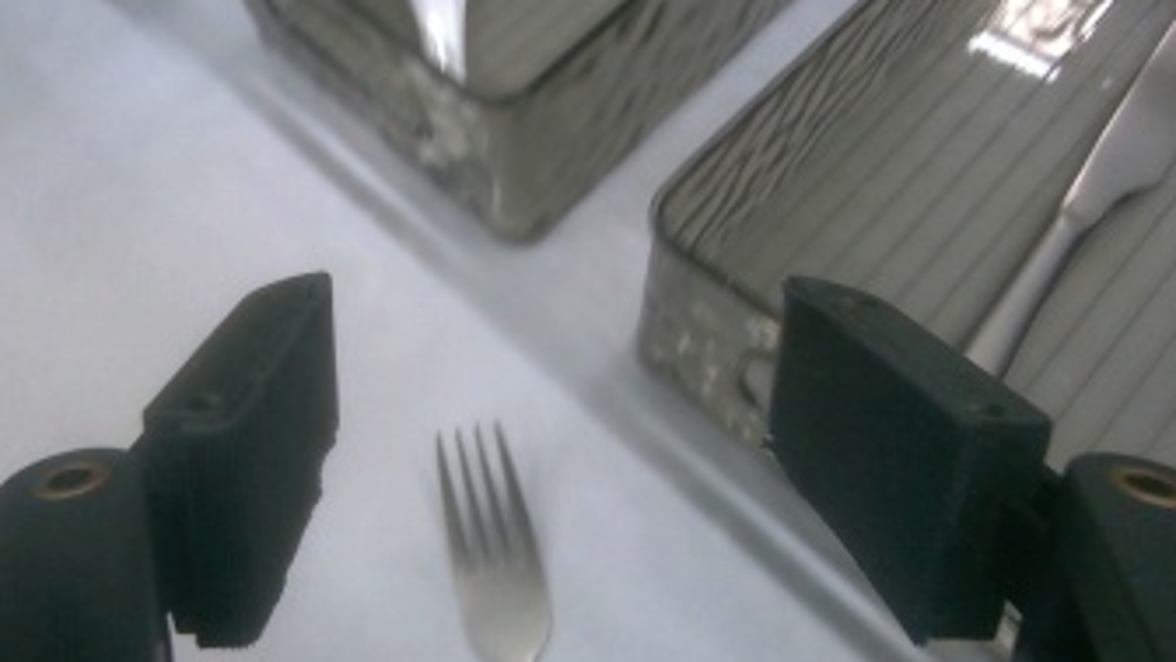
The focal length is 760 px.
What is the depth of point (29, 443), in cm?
23.7
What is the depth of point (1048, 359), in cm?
21.7
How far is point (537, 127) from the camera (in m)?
0.197
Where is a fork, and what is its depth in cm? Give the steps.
Position in the image: (498, 555)
Edge pixels: (454, 568), (540, 551)
Apparent size = sqrt((540 - 454)**2 + (568 - 551)**2) = 88 px
True size ~ 2.4 cm
Depth = focal length * true size / apparent size = 760 * 2.4 / 88 = 20.7 cm
